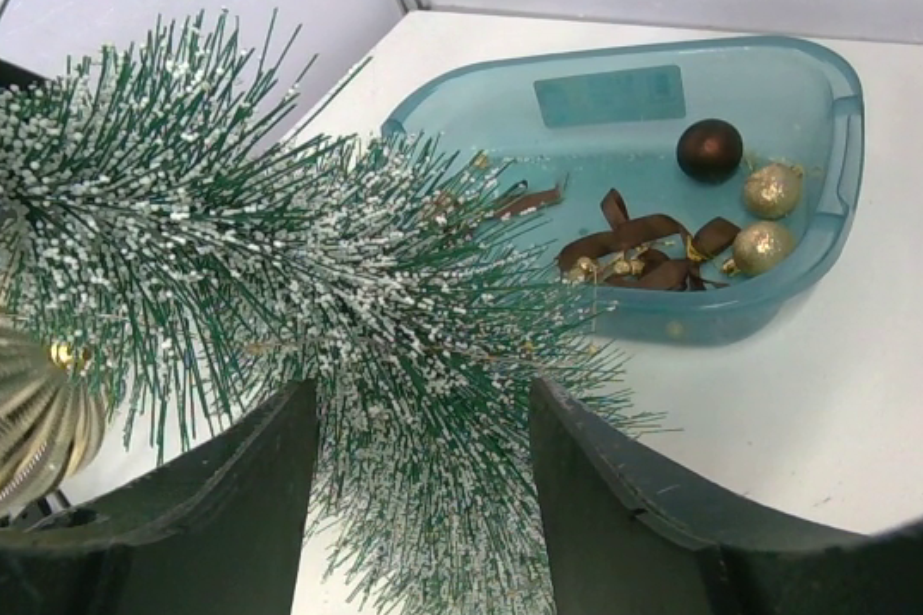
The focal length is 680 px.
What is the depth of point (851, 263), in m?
0.44
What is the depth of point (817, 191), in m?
0.40
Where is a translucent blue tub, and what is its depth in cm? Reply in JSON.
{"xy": [599, 117], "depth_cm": 57.8}
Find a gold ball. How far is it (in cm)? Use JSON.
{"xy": [764, 244], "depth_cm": 43.6}
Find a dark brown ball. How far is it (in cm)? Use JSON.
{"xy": [710, 146], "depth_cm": 49.8}
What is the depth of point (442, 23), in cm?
86.4
